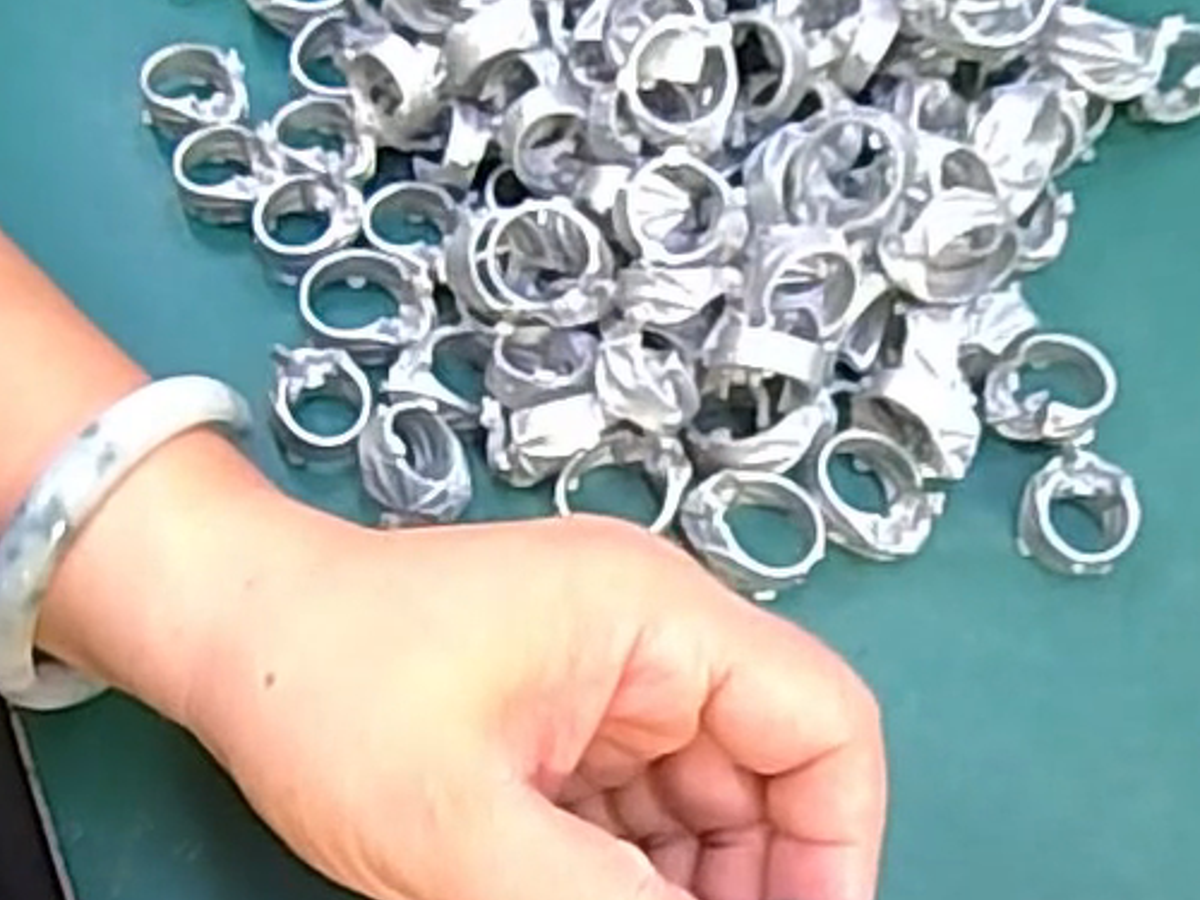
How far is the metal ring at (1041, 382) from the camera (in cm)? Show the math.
Opposite edges: (981, 390), (1117, 390)
True size ≈ 3.1 cm
Size in the image = 1117 - 981 = 136 px
Focal length ≈ 1450 px
Distance from the camera = focal length × true size / size in the image = 1450 × 3.1 / 136 = 33.1 cm
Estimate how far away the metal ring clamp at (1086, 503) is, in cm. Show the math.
Opposite edges: (1079, 447), (1079, 576)
True size ≈ 2.8 cm
Size in the image = 576 - 447 = 129 px
Distance from the camera = focal length × true size / size in the image = 1450 × 2.8 / 129 = 31.5 cm
